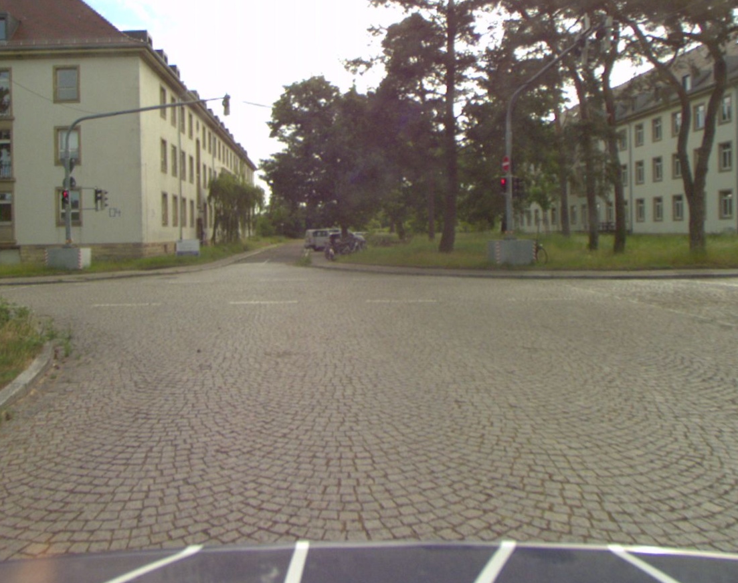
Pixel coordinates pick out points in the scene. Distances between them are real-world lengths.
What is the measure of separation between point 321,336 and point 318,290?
22.9ft

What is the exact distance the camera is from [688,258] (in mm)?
22868

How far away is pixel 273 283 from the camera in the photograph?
18926mm

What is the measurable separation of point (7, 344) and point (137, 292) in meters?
9.15

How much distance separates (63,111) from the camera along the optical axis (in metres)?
31.9

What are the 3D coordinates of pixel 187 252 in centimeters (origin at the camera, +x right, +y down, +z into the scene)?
(-1045, -224, 3331)

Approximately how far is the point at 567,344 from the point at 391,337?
254 centimetres

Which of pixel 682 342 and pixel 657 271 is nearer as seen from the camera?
pixel 682 342

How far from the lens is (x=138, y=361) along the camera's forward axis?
7.84 meters

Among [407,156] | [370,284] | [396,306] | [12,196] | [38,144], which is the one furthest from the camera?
[12,196]

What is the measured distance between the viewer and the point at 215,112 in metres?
60.1

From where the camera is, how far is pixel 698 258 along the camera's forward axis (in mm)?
22924

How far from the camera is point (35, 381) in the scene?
6.41 metres

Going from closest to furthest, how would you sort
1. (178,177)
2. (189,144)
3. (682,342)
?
(682,342) → (178,177) → (189,144)

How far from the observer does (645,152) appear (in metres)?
58.3

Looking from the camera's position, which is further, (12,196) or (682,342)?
(12,196)

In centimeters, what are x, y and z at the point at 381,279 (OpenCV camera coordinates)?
(21, -44, 2063)

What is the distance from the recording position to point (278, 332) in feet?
32.9

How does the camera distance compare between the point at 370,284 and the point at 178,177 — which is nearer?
the point at 370,284

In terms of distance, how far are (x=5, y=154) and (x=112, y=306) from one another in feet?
94.1

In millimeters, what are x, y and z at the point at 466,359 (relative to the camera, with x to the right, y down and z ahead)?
(1176, 845, 8122)

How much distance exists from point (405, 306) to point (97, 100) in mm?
26862

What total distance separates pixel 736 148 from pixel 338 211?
29.0m
